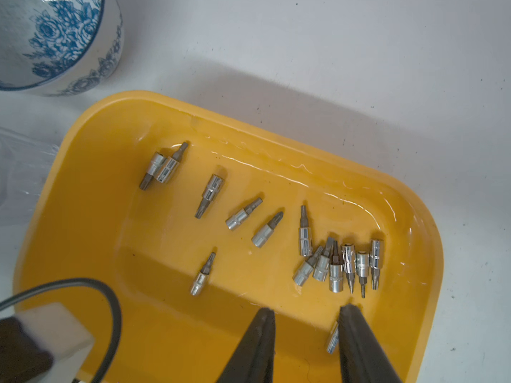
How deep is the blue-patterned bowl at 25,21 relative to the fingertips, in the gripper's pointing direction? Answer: Approximately 17.4 centimeters.
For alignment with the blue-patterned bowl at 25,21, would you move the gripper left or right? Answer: For the blue-patterned bowl at 25,21, it's left.
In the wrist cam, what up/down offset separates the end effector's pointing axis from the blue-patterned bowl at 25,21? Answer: That's 10.6 centimeters up, gripper frame.
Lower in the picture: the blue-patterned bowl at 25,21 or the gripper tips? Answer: In the picture, the gripper tips appear lower than the blue-patterned bowl at 25,21.
